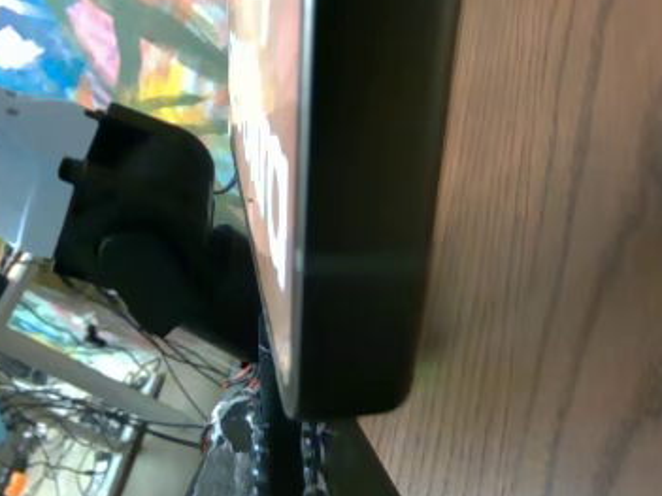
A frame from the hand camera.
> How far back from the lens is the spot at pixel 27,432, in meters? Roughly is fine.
approx. 3.12 m
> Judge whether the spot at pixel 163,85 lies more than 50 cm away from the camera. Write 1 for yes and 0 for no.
1
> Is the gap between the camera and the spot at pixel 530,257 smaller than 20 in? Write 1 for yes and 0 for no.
1
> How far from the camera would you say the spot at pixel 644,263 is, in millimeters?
approx. 244 mm
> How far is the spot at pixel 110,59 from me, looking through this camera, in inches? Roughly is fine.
approx. 42 in
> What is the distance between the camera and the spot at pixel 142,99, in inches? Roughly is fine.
approx. 45 in
